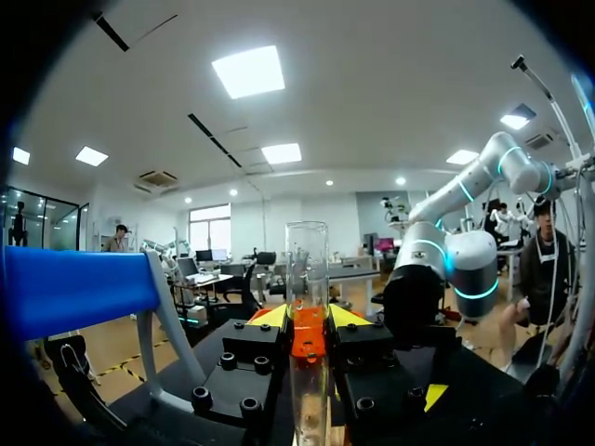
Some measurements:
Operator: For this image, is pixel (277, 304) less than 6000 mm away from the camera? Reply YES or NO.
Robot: YES
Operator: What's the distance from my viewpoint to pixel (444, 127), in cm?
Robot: 220.5 cm
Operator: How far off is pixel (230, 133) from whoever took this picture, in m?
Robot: 2.359 m
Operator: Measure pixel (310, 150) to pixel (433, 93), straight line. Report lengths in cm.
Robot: 219.1 cm
